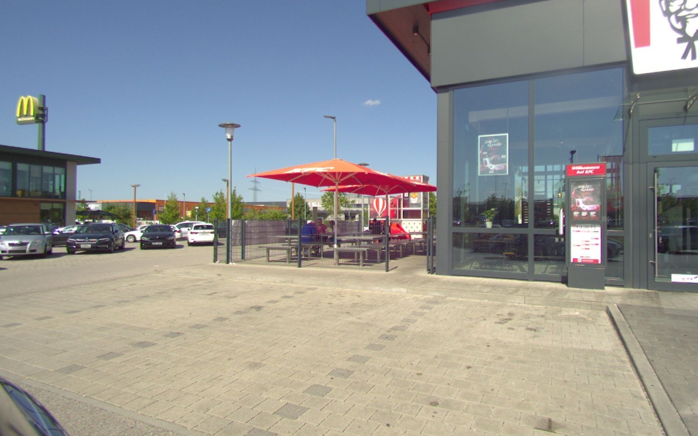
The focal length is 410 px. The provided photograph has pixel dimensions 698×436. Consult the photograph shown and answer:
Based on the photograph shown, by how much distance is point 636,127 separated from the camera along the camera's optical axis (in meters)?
7.26

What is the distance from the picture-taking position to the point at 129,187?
49.6 metres

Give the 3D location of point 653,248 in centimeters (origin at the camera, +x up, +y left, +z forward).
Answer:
(-54, -545, 717)

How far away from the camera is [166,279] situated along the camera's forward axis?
381 inches

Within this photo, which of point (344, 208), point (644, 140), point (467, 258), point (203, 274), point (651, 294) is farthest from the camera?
point (344, 208)

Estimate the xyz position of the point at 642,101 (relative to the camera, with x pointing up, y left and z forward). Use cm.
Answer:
(200, -518, 703)

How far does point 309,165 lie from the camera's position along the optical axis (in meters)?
12.4

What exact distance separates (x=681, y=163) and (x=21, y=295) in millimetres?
12310

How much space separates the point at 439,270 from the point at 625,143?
4.24 meters

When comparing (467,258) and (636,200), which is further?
(467,258)

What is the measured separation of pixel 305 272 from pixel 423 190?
9.57 metres

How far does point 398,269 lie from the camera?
10234 mm

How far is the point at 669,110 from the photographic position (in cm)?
706

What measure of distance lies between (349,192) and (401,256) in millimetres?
4772

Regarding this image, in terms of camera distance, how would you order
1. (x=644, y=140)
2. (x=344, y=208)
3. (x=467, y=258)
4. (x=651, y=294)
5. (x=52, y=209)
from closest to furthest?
(x=651, y=294) < (x=644, y=140) < (x=467, y=258) < (x=344, y=208) < (x=52, y=209)

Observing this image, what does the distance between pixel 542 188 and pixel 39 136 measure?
74.6m

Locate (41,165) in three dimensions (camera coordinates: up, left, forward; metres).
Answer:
(5.92, 35.54, 48.24)

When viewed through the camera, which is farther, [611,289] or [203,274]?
[203,274]

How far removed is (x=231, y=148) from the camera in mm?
12314

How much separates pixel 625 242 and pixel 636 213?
1.81 feet

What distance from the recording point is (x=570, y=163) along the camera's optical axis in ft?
24.3

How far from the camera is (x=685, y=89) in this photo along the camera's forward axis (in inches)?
273

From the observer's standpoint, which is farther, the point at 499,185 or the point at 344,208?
the point at 344,208
